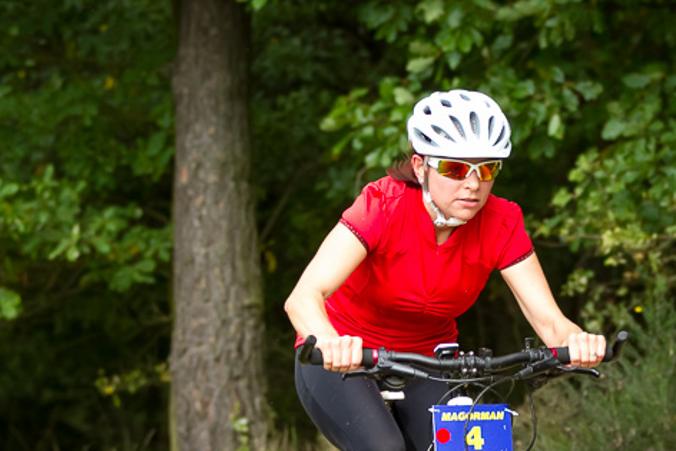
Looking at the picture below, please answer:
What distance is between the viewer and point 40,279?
78.2 ft

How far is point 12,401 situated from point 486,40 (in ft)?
54.6

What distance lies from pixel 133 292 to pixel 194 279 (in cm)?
846

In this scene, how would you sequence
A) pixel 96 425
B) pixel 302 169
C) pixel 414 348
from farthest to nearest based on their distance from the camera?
1. pixel 96 425
2. pixel 302 169
3. pixel 414 348

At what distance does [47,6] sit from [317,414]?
1386cm

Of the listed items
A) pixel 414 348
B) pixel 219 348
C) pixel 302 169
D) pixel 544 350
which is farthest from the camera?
pixel 302 169

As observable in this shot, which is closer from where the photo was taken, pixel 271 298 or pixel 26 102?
pixel 26 102

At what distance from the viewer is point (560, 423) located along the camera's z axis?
1465cm

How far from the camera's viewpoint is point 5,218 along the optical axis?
1934cm

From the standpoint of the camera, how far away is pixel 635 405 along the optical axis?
45.1 ft

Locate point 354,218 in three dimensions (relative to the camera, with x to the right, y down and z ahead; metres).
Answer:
(0.05, -0.02, 8.47)

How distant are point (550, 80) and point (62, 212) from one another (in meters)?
4.61

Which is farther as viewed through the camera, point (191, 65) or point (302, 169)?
point (302, 169)

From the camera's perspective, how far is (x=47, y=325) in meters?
29.6

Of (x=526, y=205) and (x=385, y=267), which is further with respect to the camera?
(x=526, y=205)

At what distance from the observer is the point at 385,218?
8.52m

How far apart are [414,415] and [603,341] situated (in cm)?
133

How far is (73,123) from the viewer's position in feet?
73.2

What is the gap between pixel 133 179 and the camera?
979 inches

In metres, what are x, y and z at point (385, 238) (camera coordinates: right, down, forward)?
(0.15, 0.04, 8.56)

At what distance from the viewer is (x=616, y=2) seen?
57.8ft

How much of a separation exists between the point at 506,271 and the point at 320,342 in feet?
4.35

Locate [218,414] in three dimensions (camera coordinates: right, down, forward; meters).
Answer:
(-0.83, 1.31, 18.90)
